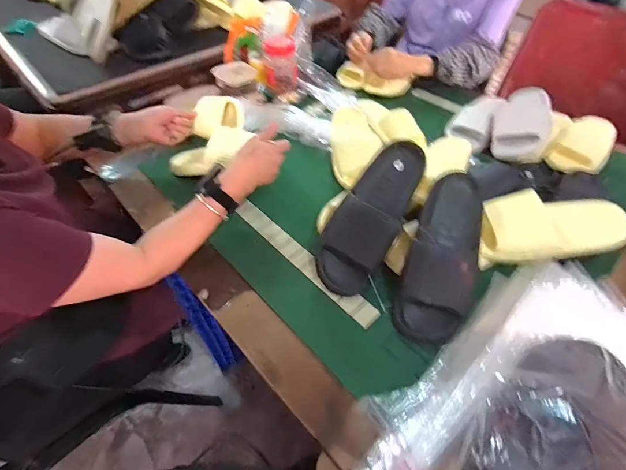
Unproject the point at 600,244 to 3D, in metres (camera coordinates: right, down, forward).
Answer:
(0.452, 0.016, 0.527)

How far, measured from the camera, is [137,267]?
51.8 cm

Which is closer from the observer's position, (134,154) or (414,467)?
(414,467)

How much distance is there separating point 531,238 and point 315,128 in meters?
0.498

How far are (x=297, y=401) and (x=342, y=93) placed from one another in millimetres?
801

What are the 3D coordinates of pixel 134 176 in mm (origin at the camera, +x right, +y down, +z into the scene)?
(-403, -130, 752)

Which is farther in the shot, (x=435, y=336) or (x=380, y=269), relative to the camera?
(x=380, y=269)

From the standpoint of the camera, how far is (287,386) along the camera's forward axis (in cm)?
46.8

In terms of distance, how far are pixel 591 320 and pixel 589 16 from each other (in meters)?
0.940

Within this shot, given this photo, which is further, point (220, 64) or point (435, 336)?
point (220, 64)

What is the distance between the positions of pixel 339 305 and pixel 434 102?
0.738m

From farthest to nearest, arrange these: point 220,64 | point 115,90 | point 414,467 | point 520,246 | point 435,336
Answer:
1. point 220,64
2. point 115,90
3. point 520,246
4. point 435,336
5. point 414,467

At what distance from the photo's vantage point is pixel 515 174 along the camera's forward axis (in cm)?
64.8

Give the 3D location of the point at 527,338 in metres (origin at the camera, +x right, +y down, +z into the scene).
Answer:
(0.283, 0.137, 0.438)

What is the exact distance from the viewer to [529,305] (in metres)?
0.457

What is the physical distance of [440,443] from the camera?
39.0cm

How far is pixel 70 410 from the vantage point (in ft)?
2.011

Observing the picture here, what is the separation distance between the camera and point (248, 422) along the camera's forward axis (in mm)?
985

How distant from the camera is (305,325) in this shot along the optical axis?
1.784ft

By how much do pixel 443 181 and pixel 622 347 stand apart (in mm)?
329

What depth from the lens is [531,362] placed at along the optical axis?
412 mm

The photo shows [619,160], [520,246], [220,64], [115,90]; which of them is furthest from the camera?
[220,64]

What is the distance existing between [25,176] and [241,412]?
84.0 cm
